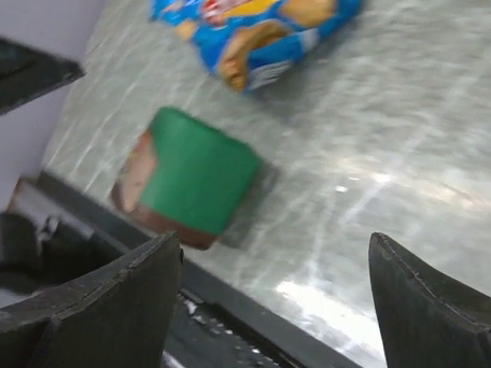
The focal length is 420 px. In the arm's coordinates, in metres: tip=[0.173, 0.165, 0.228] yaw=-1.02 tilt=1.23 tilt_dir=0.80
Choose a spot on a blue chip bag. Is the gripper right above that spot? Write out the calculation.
Blue chip bag: pixel (254, 3)
Going straight down, the gripper lands at: (447, 280)
Gap right in the image ≈ -0.152 m
Gap up in the image ≈ 0.284 m
Image right, in the arm's axes = (cos(yaw), sin(yaw)) = (cos(-1.02), sin(-1.02)) = (0.523, -0.852)
Image up, in the arm's axes = (-sin(yaw), cos(yaw)) = (0.852, 0.523)
Move = gap right · image right + gap up · image up = -0.152 · (0.523, -0.852) + 0.284 · (0.852, 0.523) = (0.162, 0.278) m
Target = tip + move = (0.173, 0.165) + (0.162, 0.278) = (0.335, 0.443) m
Length of the move = √(0.162² + 0.278²) = 0.322 m
Lined up (within 0.02 m)? 0.322 ≥ 0.02, so no
